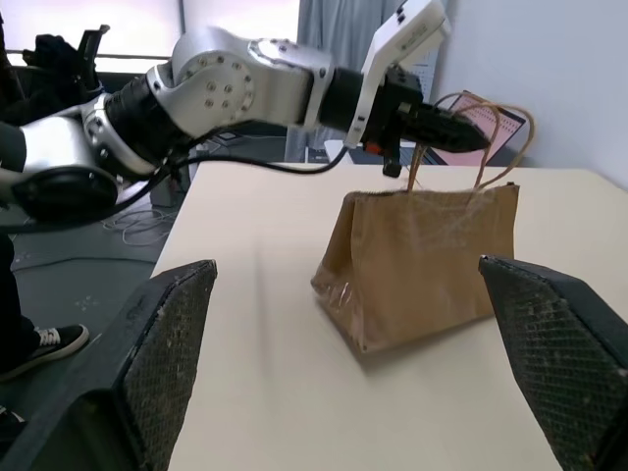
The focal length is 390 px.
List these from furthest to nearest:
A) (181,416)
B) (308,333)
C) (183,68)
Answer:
1. (308,333)
2. (183,68)
3. (181,416)

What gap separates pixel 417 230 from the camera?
0.36 meters

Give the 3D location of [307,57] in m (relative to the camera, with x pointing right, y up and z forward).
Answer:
(-0.002, 0.134, 0.288)

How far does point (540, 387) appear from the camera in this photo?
77 mm

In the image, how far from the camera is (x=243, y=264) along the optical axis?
1.458 ft

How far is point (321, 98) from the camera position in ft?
0.96

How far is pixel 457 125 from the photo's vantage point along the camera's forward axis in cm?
31.2

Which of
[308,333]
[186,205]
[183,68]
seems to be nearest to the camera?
[183,68]

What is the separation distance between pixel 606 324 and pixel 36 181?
0.32 m

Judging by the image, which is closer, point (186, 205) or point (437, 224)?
point (437, 224)

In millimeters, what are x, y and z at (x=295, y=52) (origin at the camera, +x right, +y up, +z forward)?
(-11, 138, 288)

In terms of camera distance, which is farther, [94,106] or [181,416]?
[94,106]

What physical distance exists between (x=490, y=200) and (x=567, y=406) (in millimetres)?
367

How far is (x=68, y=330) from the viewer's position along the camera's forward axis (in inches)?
43.33

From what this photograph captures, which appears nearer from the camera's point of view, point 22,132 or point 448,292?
point 22,132

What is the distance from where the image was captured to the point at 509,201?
16.30 inches

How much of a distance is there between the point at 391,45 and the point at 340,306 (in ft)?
0.75

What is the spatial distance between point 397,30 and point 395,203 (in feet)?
0.46

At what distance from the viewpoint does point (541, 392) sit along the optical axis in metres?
0.08

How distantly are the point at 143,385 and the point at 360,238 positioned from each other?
0.916 ft

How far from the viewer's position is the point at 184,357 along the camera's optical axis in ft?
0.26

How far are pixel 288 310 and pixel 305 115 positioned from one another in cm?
18.9

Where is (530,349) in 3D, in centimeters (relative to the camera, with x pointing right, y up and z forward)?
(4.6, -2.4, 8.0)
